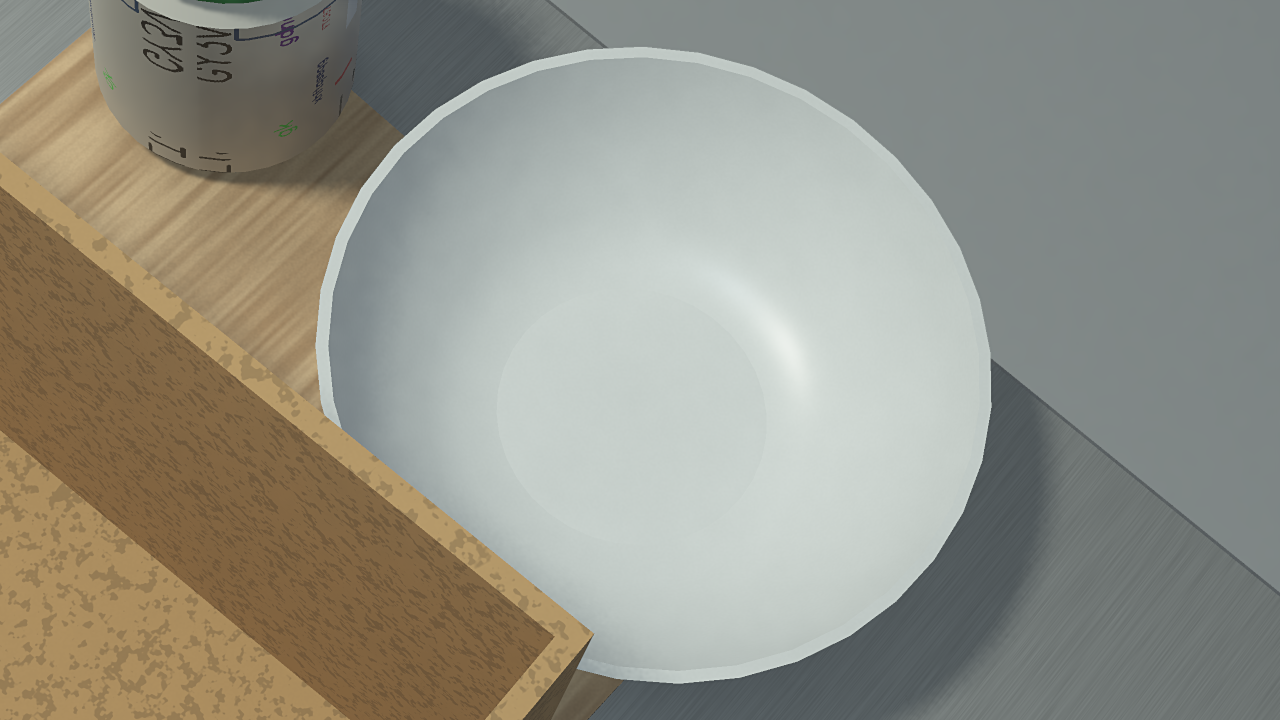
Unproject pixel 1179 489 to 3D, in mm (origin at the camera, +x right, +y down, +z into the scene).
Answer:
(361, 87, 1697)

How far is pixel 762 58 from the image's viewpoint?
1.77 metres

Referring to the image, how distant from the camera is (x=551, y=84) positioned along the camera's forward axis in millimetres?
641

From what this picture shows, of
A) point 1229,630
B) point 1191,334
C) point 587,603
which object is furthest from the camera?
point 1191,334

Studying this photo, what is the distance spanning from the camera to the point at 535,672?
0.46 meters

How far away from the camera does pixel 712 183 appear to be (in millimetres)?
664

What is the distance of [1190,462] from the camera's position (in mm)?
1705

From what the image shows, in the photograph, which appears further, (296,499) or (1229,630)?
(1229,630)

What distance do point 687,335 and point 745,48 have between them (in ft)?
3.70

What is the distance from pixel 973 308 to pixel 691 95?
0.300 ft

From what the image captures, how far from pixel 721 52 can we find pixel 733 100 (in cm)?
112.7

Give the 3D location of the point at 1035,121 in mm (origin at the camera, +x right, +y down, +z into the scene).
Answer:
(279, -168, 1785)

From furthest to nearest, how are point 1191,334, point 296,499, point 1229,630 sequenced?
point 1191,334 → point 1229,630 → point 296,499

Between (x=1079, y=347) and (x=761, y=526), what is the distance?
1112mm

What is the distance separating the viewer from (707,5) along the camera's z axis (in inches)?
70.06

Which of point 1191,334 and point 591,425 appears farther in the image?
point 1191,334

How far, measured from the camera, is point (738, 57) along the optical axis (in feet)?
5.80

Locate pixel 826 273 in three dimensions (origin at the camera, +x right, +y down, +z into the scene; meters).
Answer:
(0.049, -0.023, 0.661)

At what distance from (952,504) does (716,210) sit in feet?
0.35

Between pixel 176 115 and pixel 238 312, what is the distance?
54 mm

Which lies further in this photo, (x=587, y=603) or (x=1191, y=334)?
(x=1191, y=334)

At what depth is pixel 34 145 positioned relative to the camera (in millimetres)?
661

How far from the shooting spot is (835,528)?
637 millimetres
